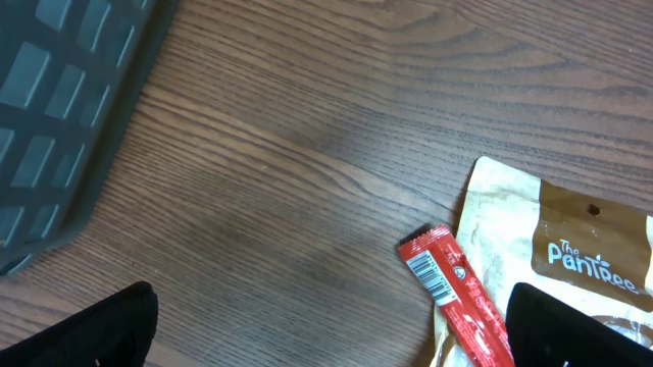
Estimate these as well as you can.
Prompt: How far are the pincers' tips from the brown snack pouch seen at (561, 240)? In cm, please.
Response: 17.7cm

Prompt: Tell me the sideways distance I'd have to cover to line up with the red stick packet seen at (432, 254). In cm, please.
Response: right: 6.5cm

Prompt: how far forward along the tool axis is the red stick packet relative to the finger tips
In cm, please.
Response: 9.5cm

